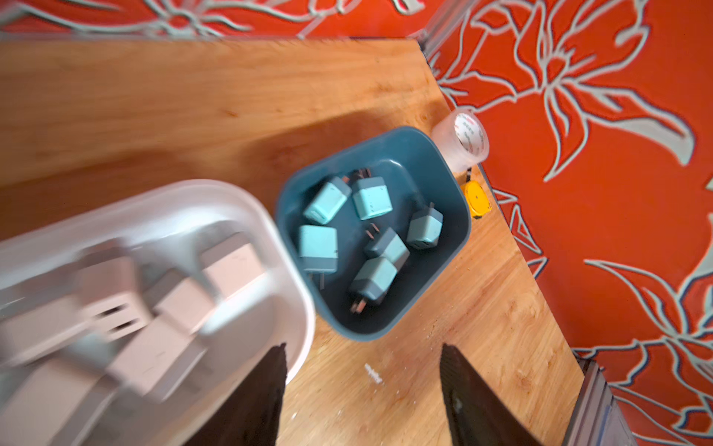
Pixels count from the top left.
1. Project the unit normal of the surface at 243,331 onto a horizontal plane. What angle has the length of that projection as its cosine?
around 89 deg
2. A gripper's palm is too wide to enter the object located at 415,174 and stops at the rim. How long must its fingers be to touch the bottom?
around 6.5 cm
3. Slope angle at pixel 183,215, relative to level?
around 78 deg
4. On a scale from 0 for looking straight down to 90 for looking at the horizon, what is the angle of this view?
around 32 deg
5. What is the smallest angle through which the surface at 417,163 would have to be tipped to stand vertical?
around 5 deg
